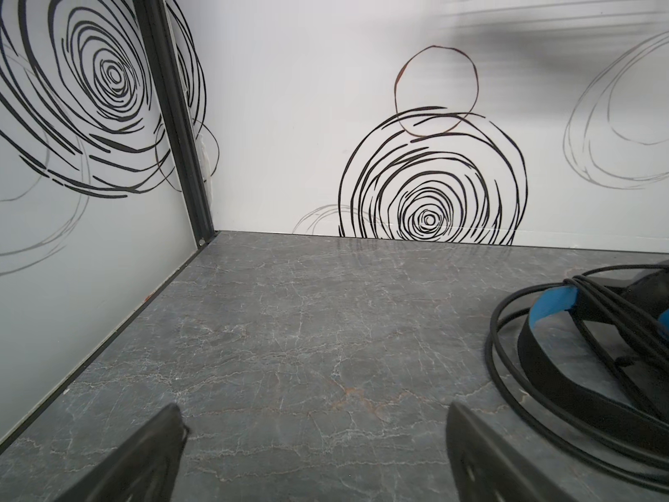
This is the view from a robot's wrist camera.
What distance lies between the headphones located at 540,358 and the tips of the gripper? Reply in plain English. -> Distance from the fingertips to the headphones located at 540,358: 22.9 cm.
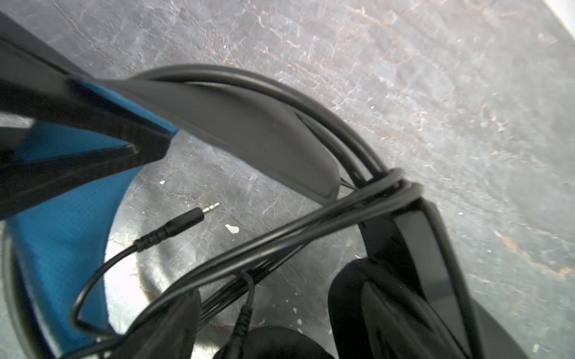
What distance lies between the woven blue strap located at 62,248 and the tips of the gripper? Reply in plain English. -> Distance from the fingertips to the woven blue strap located at 62,248: 9.9 cm.
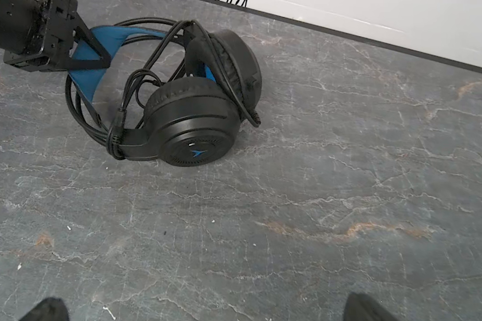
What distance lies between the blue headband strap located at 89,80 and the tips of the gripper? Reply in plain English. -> Distance from the fingertips to the blue headband strap located at 89,80: 32.3 cm.
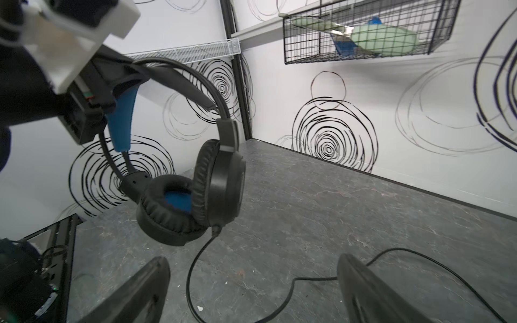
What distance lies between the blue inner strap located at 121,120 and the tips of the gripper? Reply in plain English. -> Distance from the fingertips to the blue inner strap located at 121,120: 23.8 cm.
